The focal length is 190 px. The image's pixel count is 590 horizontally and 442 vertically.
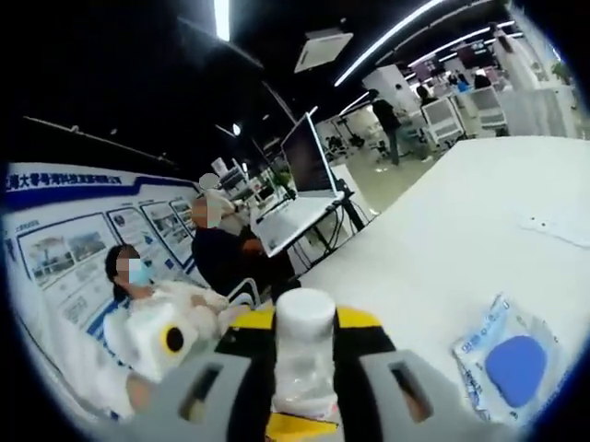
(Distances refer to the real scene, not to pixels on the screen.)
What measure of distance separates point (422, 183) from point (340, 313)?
0.684 meters

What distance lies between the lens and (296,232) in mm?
495

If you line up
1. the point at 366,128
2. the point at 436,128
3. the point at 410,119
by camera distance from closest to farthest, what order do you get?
the point at 436,128, the point at 410,119, the point at 366,128

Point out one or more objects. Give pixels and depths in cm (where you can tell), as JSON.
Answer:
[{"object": "laptop", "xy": [300, 198]}, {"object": "white bottle cap", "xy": [305, 318], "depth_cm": 9.6}, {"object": "seated person", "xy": [152, 318], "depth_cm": 10.9}]

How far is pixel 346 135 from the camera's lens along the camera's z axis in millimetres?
5074

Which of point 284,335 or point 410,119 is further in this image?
point 410,119

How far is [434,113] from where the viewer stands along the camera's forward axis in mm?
1821

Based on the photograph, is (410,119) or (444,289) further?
(410,119)

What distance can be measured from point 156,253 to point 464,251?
8.536 feet

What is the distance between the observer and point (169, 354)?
0.098 metres

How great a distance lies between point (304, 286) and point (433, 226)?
0.381m

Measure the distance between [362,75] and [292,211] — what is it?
563.4cm

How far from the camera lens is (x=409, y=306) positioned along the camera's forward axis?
27.5 cm

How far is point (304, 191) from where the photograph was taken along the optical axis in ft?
2.446

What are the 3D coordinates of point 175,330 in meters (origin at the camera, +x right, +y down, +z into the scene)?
(-0.108, 0.090, 0.118)

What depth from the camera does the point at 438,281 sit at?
27.5cm

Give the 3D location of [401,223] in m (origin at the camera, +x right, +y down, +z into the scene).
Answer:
(0.278, -0.001, 0.501)

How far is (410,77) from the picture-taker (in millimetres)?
3655
